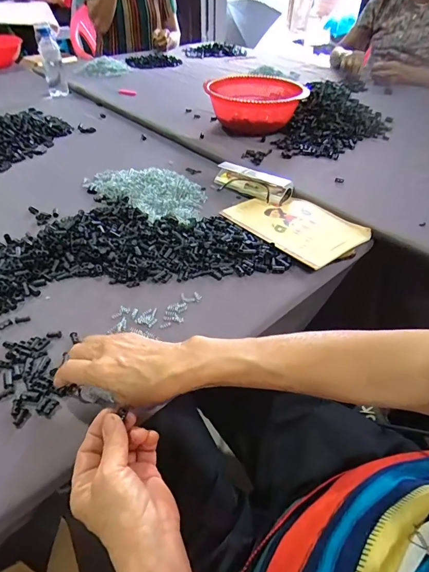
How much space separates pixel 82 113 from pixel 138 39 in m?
1.01

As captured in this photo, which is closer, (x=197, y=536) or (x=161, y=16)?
(x=197, y=536)

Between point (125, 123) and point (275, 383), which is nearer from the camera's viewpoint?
point (275, 383)

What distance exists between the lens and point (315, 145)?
80.4 cm

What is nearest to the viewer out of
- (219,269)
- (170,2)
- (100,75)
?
(219,269)

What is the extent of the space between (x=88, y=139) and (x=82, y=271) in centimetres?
57.6

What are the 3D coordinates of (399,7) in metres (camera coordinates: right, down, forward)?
(0.699, -1.049, 1.358)

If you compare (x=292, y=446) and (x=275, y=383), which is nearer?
(x=275, y=383)

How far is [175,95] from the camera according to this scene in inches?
43.87

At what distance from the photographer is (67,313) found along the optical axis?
45.8 centimetres

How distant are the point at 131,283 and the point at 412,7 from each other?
1606mm

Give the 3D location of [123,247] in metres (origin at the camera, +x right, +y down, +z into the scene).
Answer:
(-0.137, -0.057, 0.538)

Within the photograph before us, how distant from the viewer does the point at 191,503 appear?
355 millimetres

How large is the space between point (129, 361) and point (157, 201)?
394 millimetres

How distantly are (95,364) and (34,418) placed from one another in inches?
4.05

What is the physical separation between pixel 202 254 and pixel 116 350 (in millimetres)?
241

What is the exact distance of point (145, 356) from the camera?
12.85 inches

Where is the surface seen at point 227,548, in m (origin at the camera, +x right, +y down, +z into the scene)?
(0.013, 0.246, 0.331)

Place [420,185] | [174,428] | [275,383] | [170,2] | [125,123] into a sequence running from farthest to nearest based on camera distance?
[170,2] > [125,123] > [420,185] > [174,428] > [275,383]

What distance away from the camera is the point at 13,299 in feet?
1.54

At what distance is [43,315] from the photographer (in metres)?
0.45

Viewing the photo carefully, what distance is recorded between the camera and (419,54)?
4.362ft

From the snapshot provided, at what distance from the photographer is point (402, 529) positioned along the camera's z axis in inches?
10.24
